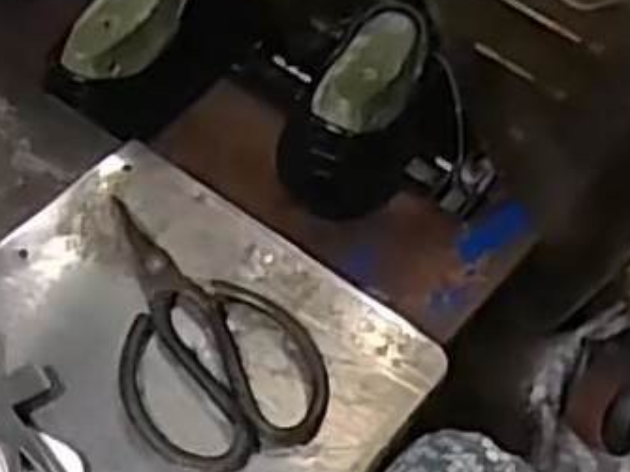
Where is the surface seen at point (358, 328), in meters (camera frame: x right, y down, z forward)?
(0.022, 0.048, 0.574)

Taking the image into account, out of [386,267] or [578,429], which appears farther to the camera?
[578,429]

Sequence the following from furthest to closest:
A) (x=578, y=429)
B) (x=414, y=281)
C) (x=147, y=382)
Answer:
(x=578, y=429)
(x=414, y=281)
(x=147, y=382)

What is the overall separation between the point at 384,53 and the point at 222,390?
260 mm

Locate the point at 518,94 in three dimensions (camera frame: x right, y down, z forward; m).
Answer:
(0.160, -0.112, 0.920)

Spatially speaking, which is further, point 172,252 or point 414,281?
point 414,281

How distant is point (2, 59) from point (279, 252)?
33.9 centimetres

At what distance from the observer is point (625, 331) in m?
1.073

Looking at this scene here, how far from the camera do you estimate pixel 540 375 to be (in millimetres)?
1057

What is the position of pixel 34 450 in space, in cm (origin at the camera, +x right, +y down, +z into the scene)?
(-13.1, 10.1, 49.0)

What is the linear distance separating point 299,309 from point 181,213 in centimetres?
8.6

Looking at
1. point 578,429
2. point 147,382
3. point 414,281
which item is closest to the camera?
point 147,382

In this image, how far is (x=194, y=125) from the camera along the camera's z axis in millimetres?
728

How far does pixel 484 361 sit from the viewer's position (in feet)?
3.320

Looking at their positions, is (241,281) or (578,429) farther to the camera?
(578,429)

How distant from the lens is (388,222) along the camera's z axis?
717mm

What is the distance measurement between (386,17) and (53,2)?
0.269 metres

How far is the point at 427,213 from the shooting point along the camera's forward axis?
2.397 ft

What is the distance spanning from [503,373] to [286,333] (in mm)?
508

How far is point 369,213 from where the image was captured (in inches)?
28.18

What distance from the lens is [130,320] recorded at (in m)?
0.548

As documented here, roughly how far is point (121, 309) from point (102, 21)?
21.8 cm

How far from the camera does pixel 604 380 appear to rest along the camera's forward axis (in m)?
1.049
